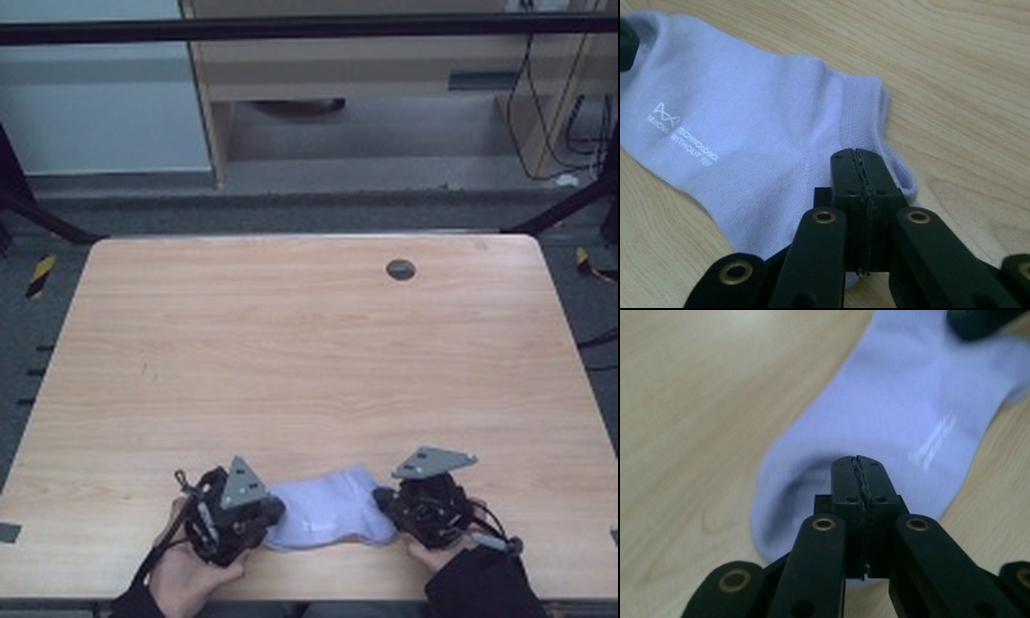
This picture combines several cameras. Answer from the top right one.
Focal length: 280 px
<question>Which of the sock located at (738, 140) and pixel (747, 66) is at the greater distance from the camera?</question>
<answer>Pixel (747, 66).</answer>
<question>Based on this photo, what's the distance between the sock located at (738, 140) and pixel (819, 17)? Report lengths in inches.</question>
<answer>My estimate is 3.8 inches.</answer>
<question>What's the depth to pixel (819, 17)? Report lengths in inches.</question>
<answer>The camera is 6.6 inches from pixel (819, 17).</answer>
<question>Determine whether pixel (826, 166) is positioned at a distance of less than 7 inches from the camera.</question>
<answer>yep</answer>
